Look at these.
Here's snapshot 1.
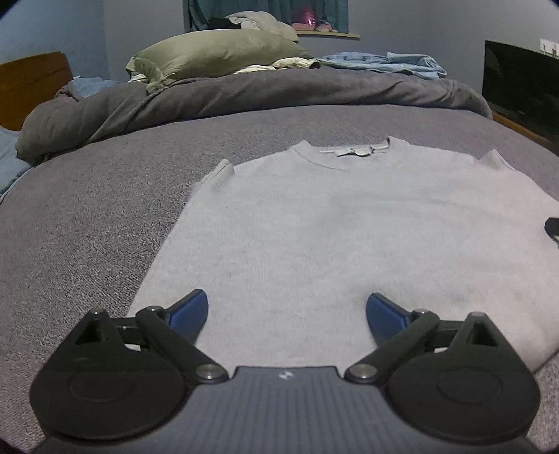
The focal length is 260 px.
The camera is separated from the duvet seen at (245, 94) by 0.697 metres.
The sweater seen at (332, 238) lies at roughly 0.224 metres from the camera.
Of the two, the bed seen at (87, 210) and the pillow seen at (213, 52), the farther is the pillow.
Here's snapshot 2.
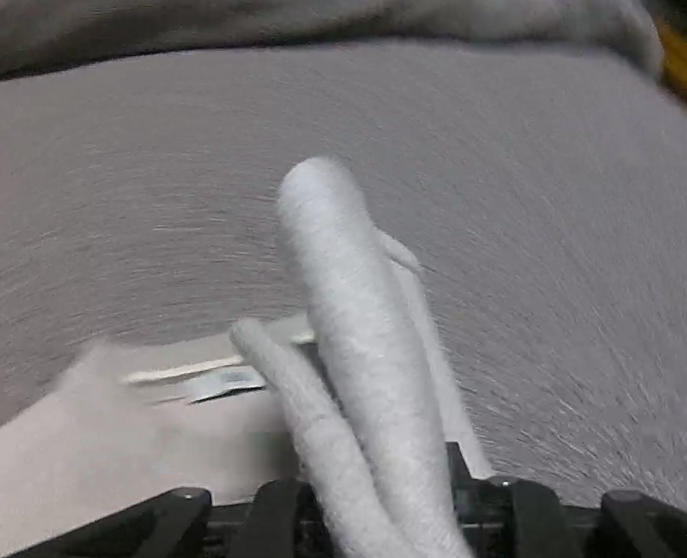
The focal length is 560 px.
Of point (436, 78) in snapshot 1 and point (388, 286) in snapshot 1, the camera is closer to point (388, 286) in snapshot 1.
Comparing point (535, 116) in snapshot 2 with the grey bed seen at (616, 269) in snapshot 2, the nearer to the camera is the grey bed seen at (616, 269) in snapshot 2.
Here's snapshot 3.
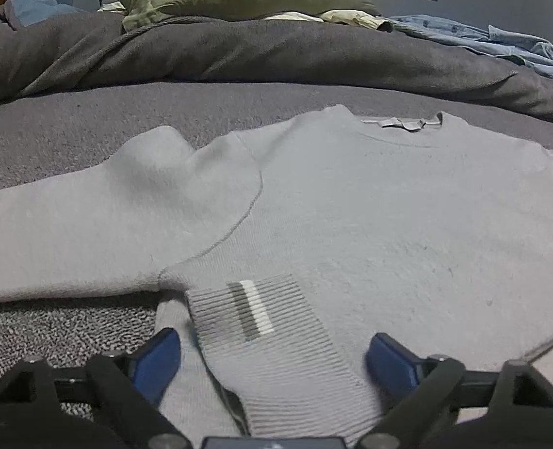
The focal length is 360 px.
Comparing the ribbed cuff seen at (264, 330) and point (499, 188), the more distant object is point (499, 188).
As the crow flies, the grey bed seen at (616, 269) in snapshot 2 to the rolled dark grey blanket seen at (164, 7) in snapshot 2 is 0.523 metres.
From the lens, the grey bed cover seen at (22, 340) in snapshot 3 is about 0.164 metres away.
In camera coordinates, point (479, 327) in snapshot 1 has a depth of 0.078 metres.
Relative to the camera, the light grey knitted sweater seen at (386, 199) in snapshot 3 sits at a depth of 0.289 metres.
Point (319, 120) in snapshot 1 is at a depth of 0.578 metres.
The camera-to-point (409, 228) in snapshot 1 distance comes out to 0.226 metres.
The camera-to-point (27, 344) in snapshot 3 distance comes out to 0.161 metres.
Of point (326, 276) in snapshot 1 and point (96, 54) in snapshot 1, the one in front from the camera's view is point (326, 276) in snapshot 1.
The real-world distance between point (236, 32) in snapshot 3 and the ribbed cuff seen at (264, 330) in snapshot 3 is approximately 0.632 metres.
